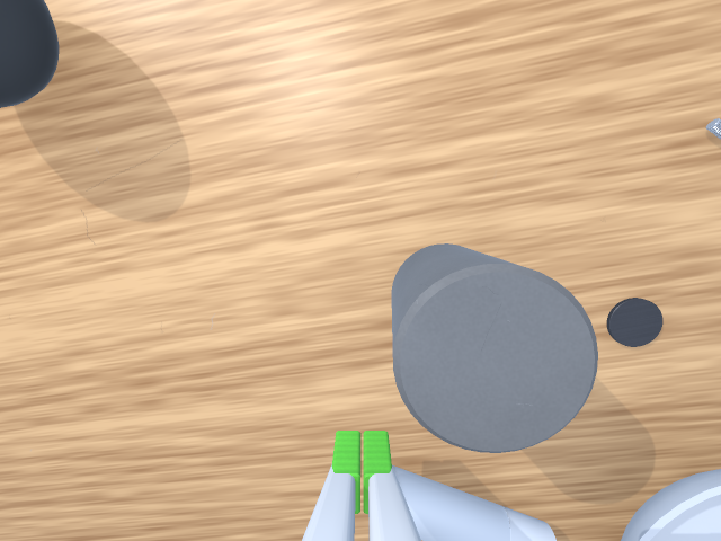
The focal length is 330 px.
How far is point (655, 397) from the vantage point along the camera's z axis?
0.132m

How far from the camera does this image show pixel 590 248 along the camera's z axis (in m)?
0.126

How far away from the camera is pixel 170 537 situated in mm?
162

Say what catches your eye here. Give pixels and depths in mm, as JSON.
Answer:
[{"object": "cylinder", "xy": [488, 349], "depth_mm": 67}, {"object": "battery", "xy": [464, 514], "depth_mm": 128}, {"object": "coin", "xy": [634, 321], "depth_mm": 126}]

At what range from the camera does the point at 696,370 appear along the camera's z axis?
129mm

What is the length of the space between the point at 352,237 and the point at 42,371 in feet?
0.520

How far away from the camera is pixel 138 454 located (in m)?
0.157

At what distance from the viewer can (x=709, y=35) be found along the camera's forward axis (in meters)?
0.113

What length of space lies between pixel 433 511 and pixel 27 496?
199 mm

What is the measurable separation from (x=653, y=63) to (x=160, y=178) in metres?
0.189

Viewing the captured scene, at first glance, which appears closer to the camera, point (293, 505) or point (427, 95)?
point (427, 95)

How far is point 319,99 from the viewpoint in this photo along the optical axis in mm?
127

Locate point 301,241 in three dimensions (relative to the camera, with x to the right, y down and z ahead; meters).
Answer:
(-0.024, -0.012, 0.135)

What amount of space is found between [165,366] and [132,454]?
49 mm

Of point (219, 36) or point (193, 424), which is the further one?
point (193, 424)

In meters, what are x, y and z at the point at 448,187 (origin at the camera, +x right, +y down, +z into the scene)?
(0.034, -0.032, 0.127)

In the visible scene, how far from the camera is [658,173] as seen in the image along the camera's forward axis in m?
0.120
